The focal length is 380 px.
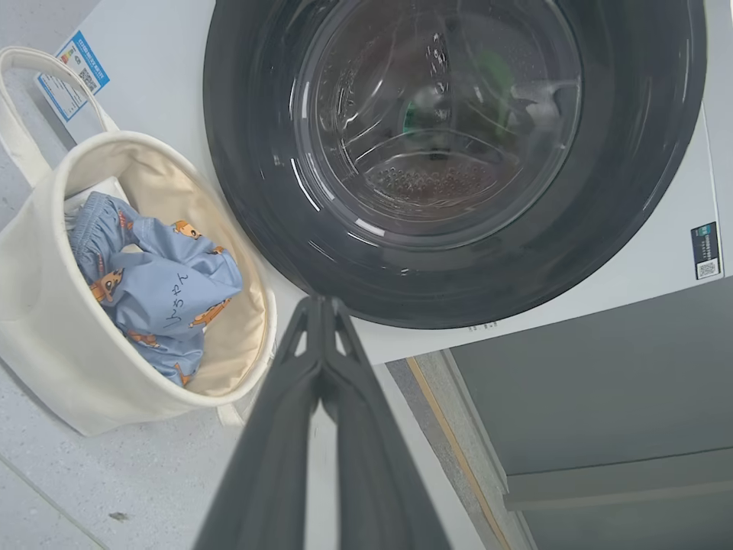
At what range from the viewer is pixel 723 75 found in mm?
333

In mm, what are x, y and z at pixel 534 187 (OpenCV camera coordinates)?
(180, -94, 415)

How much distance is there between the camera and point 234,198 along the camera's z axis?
0.458 m

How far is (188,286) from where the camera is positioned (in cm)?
36.1

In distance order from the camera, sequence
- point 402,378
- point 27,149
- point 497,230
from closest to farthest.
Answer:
point 27,149 → point 497,230 → point 402,378

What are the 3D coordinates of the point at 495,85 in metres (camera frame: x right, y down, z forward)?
(0.133, -0.196, 0.391)

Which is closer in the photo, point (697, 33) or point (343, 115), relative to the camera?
point (697, 33)

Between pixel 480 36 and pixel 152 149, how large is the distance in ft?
1.258

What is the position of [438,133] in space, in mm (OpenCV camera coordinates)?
(83, -162, 434)

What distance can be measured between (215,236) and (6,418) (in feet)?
1.029

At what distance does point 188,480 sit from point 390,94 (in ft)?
1.988

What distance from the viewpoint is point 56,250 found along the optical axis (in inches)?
11.17

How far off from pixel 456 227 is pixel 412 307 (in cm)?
11.5

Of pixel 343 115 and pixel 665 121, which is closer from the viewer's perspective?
pixel 665 121

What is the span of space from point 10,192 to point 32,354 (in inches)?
9.31

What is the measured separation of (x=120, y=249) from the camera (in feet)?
1.204

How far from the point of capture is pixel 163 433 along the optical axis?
525mm

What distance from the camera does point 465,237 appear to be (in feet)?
1.514

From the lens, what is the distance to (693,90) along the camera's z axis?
0.323m

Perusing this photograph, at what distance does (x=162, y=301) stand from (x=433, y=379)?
4.159ft

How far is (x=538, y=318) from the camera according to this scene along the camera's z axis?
504mm

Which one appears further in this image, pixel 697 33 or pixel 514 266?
pixel 514 266

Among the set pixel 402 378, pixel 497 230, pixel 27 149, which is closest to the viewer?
pixel 27 149
